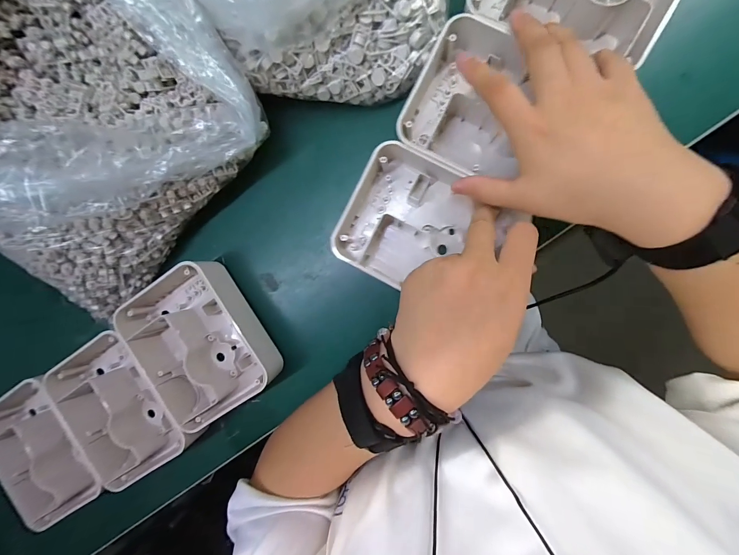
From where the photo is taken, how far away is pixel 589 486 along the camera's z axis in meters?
0.172

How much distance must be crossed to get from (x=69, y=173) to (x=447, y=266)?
9.38 inches

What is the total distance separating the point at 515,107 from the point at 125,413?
407 millimetres

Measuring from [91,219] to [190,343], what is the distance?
0.395 feet

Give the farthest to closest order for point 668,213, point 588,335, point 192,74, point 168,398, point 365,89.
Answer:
point 588,335, point 168,398, point 365,89, point 192,74, point 668,213

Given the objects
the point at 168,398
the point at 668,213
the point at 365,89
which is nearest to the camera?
the point at 668,213

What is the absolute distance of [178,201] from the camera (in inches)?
10.28

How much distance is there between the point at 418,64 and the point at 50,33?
0.283 metres

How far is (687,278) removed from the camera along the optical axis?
20.7 cm

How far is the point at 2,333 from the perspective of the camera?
0.454m

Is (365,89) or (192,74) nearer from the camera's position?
(192,74)

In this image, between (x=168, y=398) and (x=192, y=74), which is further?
(x=168, y=398)

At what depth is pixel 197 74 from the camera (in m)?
0.216

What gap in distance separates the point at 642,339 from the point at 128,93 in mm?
564

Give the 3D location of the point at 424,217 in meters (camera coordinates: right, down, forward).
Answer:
(0.047, -0.052, 0.280)

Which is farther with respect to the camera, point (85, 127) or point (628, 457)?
point (85, 127)

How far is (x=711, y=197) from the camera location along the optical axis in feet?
0.553

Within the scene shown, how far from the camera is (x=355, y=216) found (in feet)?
0.925

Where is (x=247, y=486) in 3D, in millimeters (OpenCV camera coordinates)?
(-102, 173, 271)

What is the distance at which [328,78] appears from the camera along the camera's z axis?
0.824ft

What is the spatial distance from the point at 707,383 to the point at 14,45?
58.3 cm

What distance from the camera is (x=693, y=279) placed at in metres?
0.204

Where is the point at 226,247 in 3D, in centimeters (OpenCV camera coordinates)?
(-13.7, -2.9, 31.3)
